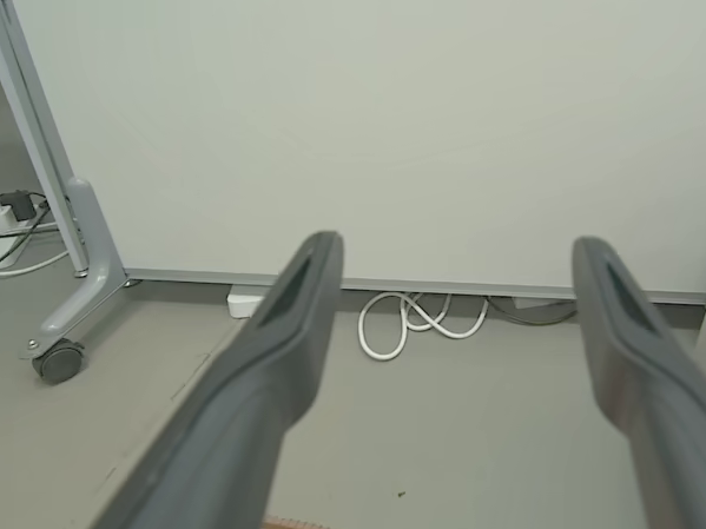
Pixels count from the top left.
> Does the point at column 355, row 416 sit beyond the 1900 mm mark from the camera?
No
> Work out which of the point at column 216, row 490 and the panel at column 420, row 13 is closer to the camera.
point at column 216, row 490
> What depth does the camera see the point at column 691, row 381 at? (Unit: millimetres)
68
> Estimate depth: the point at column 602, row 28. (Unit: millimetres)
600
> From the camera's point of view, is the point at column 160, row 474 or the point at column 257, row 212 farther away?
point at column 257, row 212
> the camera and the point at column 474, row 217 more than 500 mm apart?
Yes
